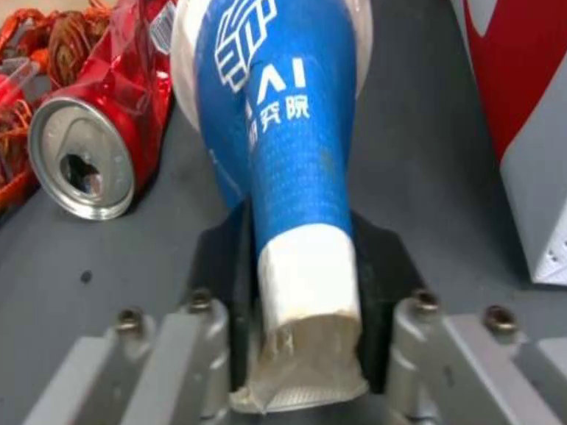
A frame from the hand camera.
camera range to the cup at (284, 118) (meters) = 0.101
direct distance the surface at (331, 190)–the cup at (284, 118) (meters) = 0.020
measured distance the surface at (504, 27) to the surface at (185, 71) (meters) = 0.126
the surface at (504, 27) distance from lens (meters) = 0.144
the surface at (74, 224) or the surface at (345, 332) farther away = surface at (74, 224)
camera range to the surface at (331, 190) (meters) = 0.097
3D distance between the surface at (529, 274) and the surface at (345, 332) (meters) = 0.087
